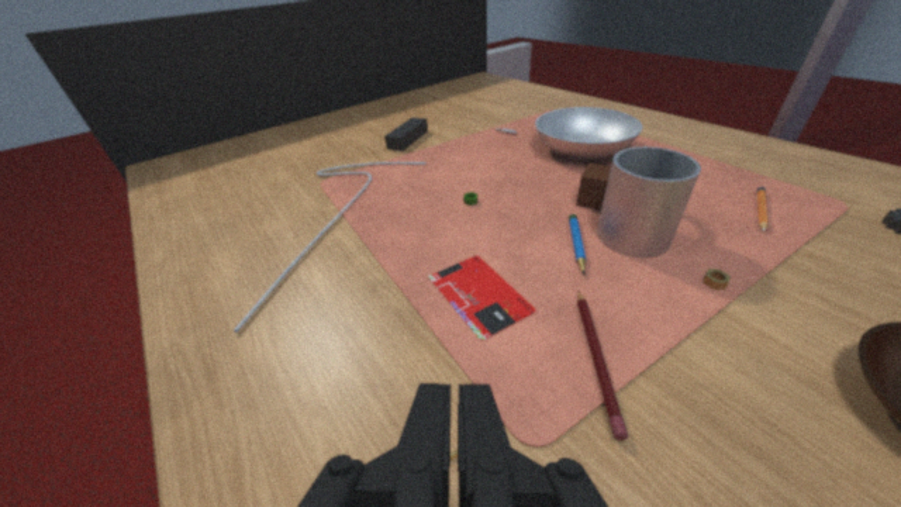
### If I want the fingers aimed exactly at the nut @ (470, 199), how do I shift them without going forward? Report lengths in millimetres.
right 18, then up 80

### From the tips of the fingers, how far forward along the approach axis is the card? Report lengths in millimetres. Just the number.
193

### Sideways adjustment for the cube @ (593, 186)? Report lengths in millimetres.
right 145

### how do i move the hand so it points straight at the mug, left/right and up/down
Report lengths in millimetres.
right 156, then up 72

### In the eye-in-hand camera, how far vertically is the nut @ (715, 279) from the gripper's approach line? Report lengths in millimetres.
up 10

